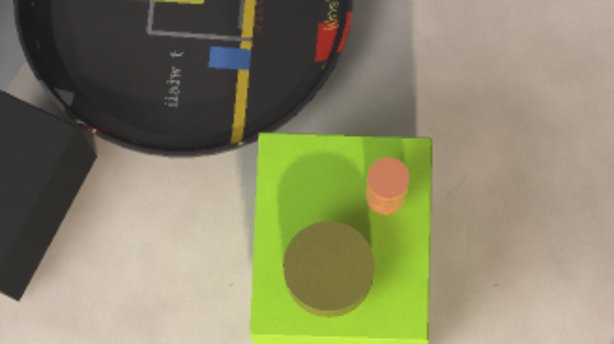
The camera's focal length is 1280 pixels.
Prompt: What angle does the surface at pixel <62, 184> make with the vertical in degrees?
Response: 0

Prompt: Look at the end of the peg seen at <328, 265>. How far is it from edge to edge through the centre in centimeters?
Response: 2.9

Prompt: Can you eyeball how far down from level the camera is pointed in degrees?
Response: 74

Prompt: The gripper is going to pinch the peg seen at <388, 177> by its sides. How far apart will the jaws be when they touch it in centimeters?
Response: 1.3

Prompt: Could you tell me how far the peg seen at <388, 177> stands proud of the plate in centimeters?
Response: 2.2

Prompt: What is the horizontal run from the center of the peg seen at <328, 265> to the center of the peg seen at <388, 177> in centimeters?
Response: 3.3

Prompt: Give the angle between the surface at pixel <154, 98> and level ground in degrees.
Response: 0

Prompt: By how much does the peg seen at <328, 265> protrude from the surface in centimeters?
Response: 1.4

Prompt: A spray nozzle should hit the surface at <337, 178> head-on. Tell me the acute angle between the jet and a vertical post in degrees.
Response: 0

